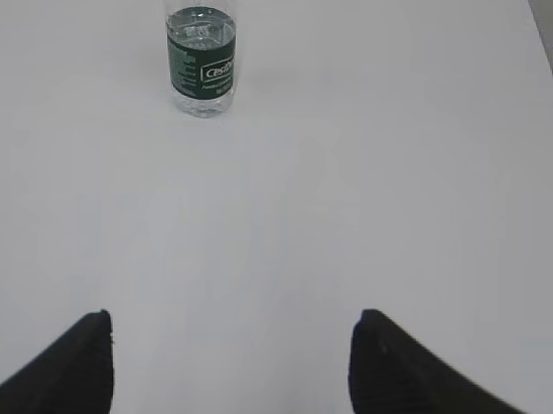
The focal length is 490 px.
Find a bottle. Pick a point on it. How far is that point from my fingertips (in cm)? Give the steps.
Where the fingertips would meet: at (228, 327), depth: about 12.1 cm
Bottle: at (201, 59), depth: about 41.1 cm
Ahead = object depth - fingertip depth = 41.1 - 12.1 = 29.0 cm
Right of the fingertips: about -2.5 cm
Down from the fingertips: about -16.2 cm
Straight-line distance = sqrt(ahead^2 + right^2 + down^2) = sqrt(29.0^2 + (-2.5)^2 + (-16.2)^2) = 33.3 cm
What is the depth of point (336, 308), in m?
0.37
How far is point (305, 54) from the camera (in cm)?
52.6
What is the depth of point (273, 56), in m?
0.52
